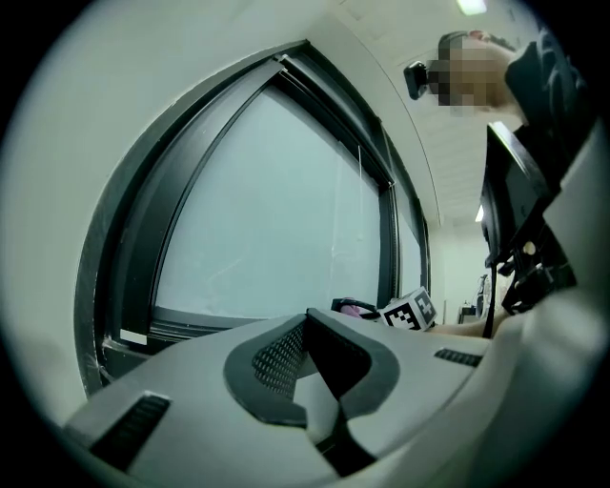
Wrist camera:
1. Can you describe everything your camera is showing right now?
Through a round fisheye view, I see a large window with a dark frame set in a pale wall, and a light-coloured body with black parts in the foreground. A patterned cube sits just beyond it. On the right, a person with a blurred face and something black at the forehead is next to some dark equipment.
2. Less than 20 centimetres from the camera: is that where the spot @ (351, 307) is? (Y/N)
N.
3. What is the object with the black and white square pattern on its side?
A white cube with printed fiducial markers
4. What is the depth value of point (361, 171)? Give it in cm.
69 centimetres.
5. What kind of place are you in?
I'm indoors, in a room with pale walls, right beside a dark-framed window.
6. Is the distance from the camera to point (382, 193) greater than the distance to point (357, 240)? (Y/N)
Y.
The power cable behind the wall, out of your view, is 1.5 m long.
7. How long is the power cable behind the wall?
1.5 m
8. How far does the camera sit from point (223, 249)? Give it in cm.
24 centimetres.
